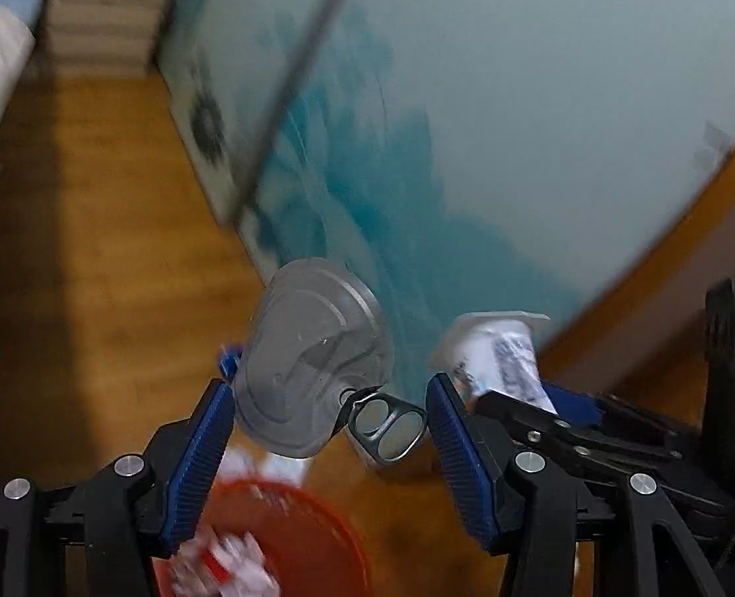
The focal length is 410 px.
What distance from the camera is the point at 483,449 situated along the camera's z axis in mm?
88

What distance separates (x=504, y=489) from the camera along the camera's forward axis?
76mm

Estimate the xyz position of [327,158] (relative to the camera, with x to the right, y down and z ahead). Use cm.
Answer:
(-7.7, -28.6, 79.6)

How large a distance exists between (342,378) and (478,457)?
0.06 m

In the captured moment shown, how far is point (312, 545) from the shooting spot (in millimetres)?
547

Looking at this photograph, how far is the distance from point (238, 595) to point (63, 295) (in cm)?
67.9

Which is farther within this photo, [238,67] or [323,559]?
[238,67]

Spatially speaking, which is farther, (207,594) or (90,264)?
(90,264)

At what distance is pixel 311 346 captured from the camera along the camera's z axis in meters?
0.14

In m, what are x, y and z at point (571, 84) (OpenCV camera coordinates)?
(0.283, -0.284, 0.446)

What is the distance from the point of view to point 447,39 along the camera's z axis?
0.56m

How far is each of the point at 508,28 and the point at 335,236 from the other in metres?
0.51

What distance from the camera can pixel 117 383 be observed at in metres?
0.66

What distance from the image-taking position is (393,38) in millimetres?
627

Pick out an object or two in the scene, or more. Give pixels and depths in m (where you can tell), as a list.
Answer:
- grey metal can lid (312,357): 0.134 m
- red mesh trash basket (321,532)
- pale blue sliding wardrobe door (526,63): 0.482 m
- pull ring (387,426)
- wood floor (97,261): 0.784 m

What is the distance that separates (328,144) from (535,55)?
45.6 centimetres

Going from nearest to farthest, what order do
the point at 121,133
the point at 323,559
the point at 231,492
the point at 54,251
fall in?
the point at 231,492 → the point at 323,559 → the point at 54,251 → the point at 121,133

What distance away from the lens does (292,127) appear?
86.1 cm
